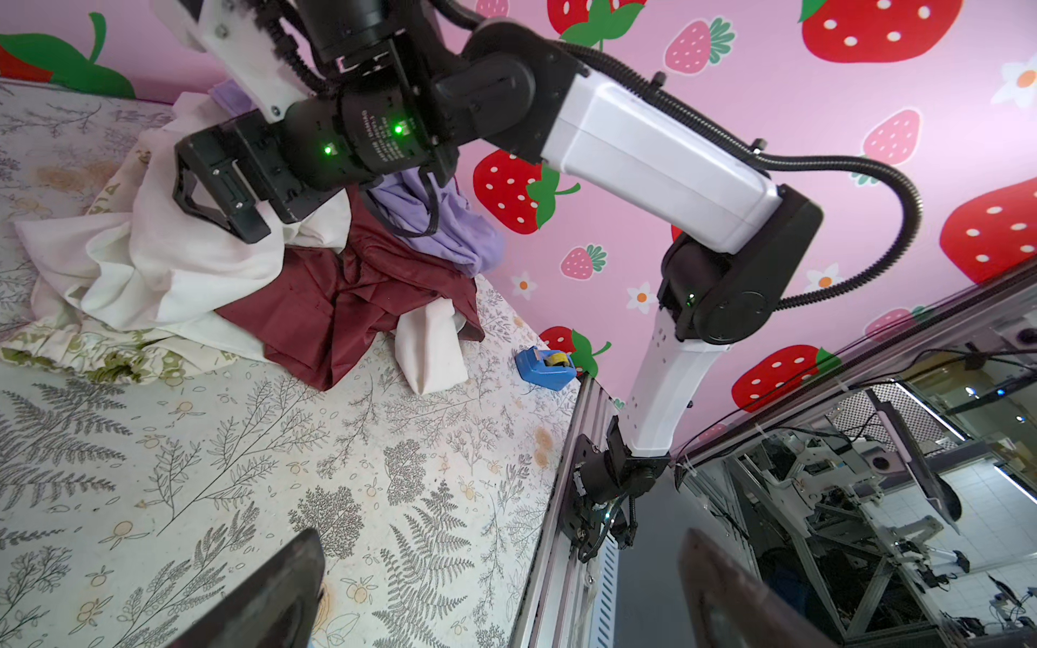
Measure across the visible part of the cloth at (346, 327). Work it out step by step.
Real size ≈ 20.2 cm
Edge pixels: (294, 375), (425, 255)
Size in the image = √((425 - 294)² + (375 - 255)²) = 178 px
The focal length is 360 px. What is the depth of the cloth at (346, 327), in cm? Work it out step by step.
Depth = focal length · real size / size in the image = 360 · 20.2 / 178 = 40.9 cm
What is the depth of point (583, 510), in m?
0.51
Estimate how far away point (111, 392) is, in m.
0.27
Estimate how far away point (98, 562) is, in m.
0.22
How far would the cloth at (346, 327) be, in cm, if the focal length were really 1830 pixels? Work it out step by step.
Depth = focal length · real size / size in the image = 1830 · 20.2 / 178 = 207.7 cm
